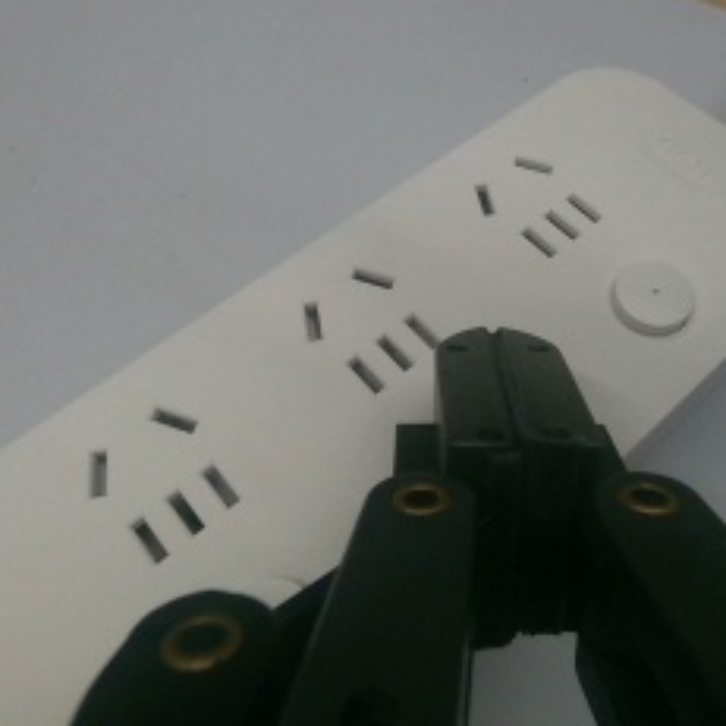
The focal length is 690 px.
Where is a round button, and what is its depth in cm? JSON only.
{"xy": [658, 297], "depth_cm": 12.2}
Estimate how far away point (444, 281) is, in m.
0.12
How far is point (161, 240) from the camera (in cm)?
16.7
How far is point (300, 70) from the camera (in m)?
0.20
